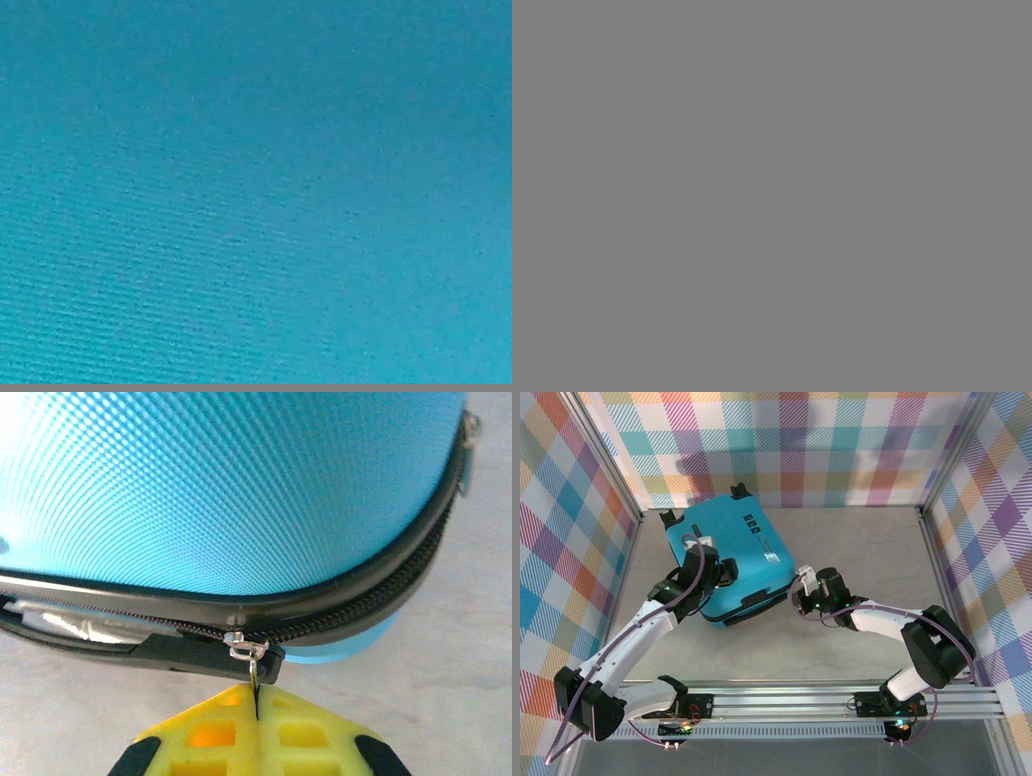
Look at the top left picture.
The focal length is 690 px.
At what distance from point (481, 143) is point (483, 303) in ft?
0.110

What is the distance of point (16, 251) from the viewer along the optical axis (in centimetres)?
11.3

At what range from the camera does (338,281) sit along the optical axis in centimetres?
12.2

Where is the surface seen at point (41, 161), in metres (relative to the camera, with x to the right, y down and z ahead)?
(-0.037, -0.005, 0.119)

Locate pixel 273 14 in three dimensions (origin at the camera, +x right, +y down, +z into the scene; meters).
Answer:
(0.004, -0.036, 0.140)

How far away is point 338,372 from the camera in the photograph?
0.116m

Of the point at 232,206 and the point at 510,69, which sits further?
the point at 510,69

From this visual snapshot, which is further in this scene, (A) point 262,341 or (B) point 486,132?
(B) point 486,132

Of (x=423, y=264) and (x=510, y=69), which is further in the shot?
(x=510, y=69)

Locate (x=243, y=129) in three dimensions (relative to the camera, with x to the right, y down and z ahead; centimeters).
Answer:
(-0.2, -1.2, 12.9)

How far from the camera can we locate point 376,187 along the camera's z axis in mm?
130

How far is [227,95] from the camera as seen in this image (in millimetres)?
131

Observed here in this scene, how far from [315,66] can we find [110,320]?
0.208 ft

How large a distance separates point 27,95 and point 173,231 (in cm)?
3.6

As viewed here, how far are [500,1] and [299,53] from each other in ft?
0.173

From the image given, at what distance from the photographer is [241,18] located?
5.44 inches

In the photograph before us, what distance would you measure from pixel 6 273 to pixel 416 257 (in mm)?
72

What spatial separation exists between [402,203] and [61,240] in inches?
2.46

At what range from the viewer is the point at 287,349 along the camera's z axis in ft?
0.379

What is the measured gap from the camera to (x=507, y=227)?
0.133m

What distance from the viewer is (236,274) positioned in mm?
119
